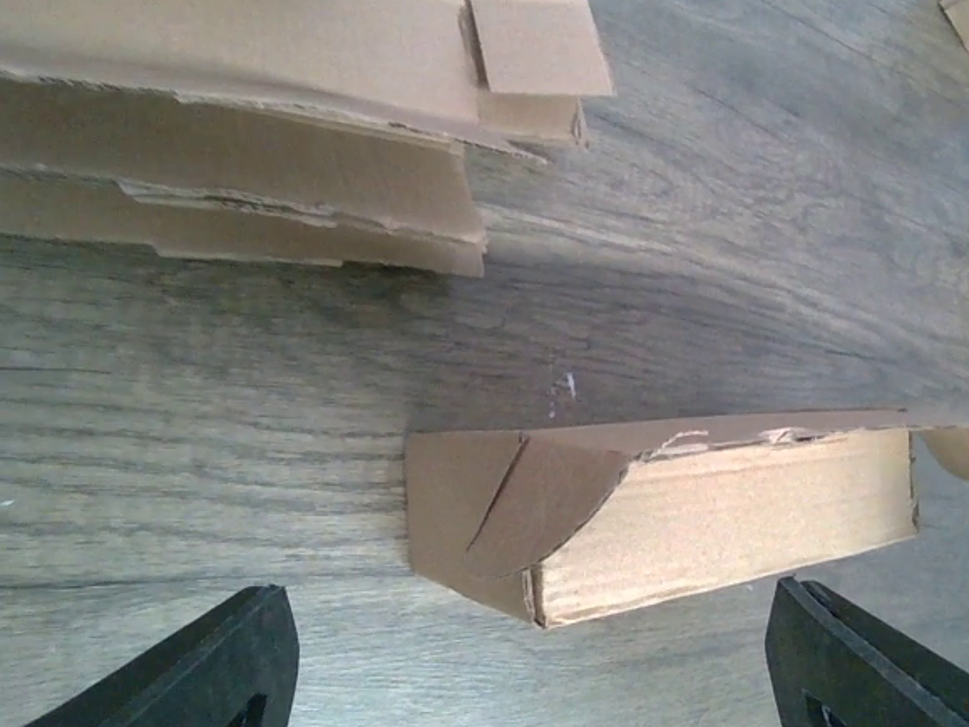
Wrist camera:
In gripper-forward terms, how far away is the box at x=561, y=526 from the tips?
Still 4.7 cm.
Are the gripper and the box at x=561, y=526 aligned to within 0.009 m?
no
